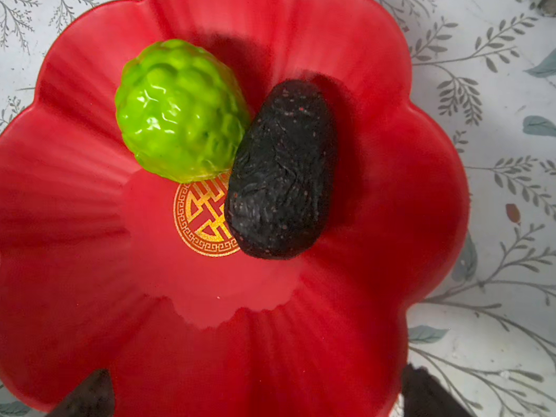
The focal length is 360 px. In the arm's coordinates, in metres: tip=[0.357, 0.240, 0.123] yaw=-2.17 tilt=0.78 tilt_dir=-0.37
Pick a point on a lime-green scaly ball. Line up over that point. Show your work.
Lime-green scaly ball: at (179, 111)
Where the gripper would land: (296, 345)
Offset right in the picture ~ -0.045 m
Offset up in the picture ~ 0.101 m
Picture right, in the arm's axes = (cos(yaw), sin(yaw)) = (cos(-2.17), sin(-2.17)) = (-0.564, -0.826)
Picture up, in the arm's axes = (-sin(yaw), cos(yaw)) = (0.826, -0.564)
Move = offset right * picture right + offset up * picture up = -0.045 * (-0.564, -0.826) + 0.101 * (0.826, -0.564) = (0.109, -0.020) m
Target = tip + move = (0.357, 0.240) + (0.109, -0.020) = (0.466, 0.220) m
Length of the move = sqrt(0.109**2 + (-0.020)**2) = 0.111 m
Already lined up (within 0.02 m)? 0.111 >= 0.02, so no
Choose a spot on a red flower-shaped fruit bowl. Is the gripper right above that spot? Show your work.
Red flower-shaped fruit bowl: at (78, 207)
Where the gripper would land: (296, 345)
Offset right in the picture ~ -0.138 m
Offset up in the picture ~ 0.076 m
Picture right, in the arm's axes = (cos(yaw), sin(yaw)) = (cos(-2.17), sin(-2.17)) = (-0.564, -0.826)
Picture up, in the arm's axes = (-sin(yaw), cos(yaw)) = (0.826, -0.564)
Move = offset right * picture right + offset up * picture up = -0.138 * (-0.564, -0.826) + 0.076 * (0.826, -0.564) = (0.141, 0.071) m
Target = tip + move = (0.357, 0.240) + (0.141, 0.071) = (0.498, 0.311) m
Length of the move = sqrt(0.141**2 + 0.071**2) = 0.158 m
Lined up (within 0.02 m)? 0.158 >= 0.02, so no
